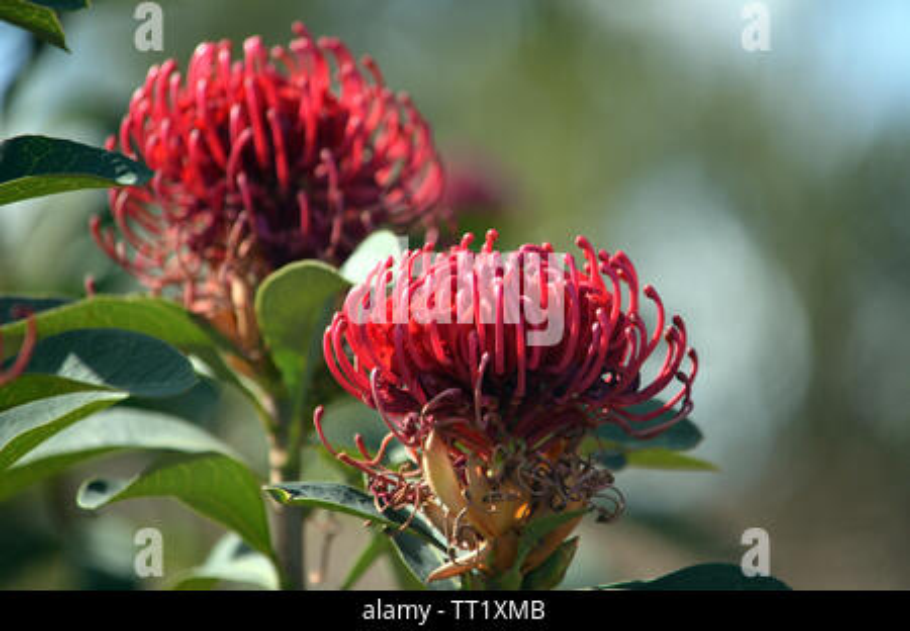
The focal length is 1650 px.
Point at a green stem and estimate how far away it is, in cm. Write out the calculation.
Pixel: (286, 512)
Endpoints: (280, 399), (294, 589)
Apparent span = sqrt((294 - 280)**2 + (589 - 399)**2) = 191 px
Real span ~ 5.3 cm
Depth = focal length * real span / apparent span = 1650 * 5.3 / 191 = 45.8 cm
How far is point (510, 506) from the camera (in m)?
0.390
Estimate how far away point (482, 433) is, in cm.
38.3
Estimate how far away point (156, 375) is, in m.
0.380
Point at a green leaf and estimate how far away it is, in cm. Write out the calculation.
Pixel: (195, 490)
Endpoints: (85, 482), (263, 504)
Apparent span = sqrt((263 - 85)**2 + (504 - 482)**2) = 179 px
Real span ~ 4.8 cm
Depth = focal length * real span / apparent span = 1650 * 4.8 / 179 = 44.2 cm
